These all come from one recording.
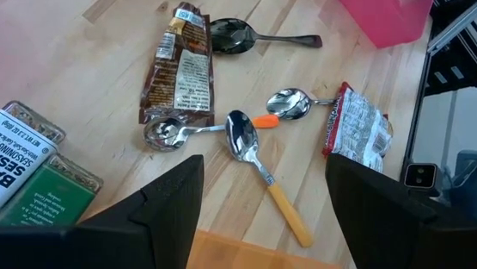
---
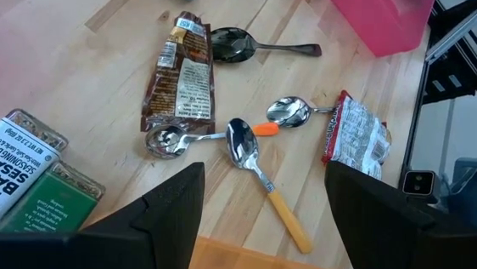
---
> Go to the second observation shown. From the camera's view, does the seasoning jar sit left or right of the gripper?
Left.
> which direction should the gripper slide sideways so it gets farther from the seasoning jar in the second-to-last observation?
Right.
